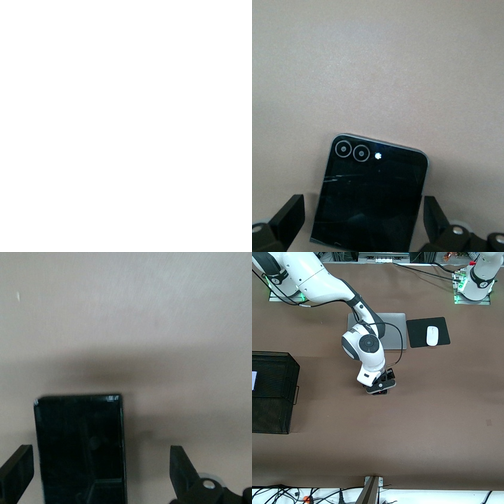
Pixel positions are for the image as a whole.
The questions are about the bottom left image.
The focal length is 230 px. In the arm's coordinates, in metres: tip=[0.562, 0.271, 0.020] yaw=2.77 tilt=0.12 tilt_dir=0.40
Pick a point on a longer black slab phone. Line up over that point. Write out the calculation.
Longer black slab phone: pixel (80, 447)
Going straight down, the gripper lands at: (104, 442)
Error right in the picture ≈ -0.019 m
Error up in the picture ≈ -0.004 m
Picture right, in the arm's axes = (cos(yaw), sin(yaw)) = (cos(2.77), sin(2.77)) = (-0.932, 0.363)
Picture up, in the arm's axes = (-sin(yaw), cos(yaw)) = (-0.363, -0.932)
Move = error right × picture right + error up × picture up = -0.019 × (-0.932, 0.363) + (-0.004) × (-0.363, -0.932) = (0.019, -0.003) m
New position = tip + move = (0.562, 0.271) + (0.019, -0.003) = (0.581, 0.268) m
Length of the move = √(0.019² + (-0.003)²) = 0.019 m
Already lined up (within 0.02 m)? 0.019 < 0.02, so yes
